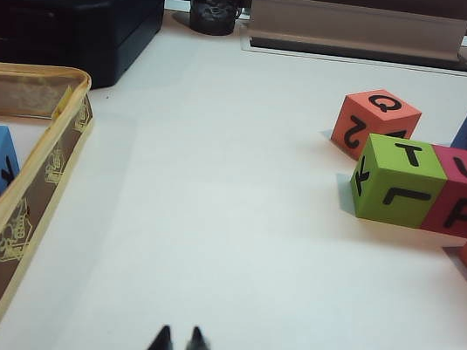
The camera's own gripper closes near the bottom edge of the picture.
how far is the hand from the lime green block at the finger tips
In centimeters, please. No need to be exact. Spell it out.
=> twenty-four centimetres
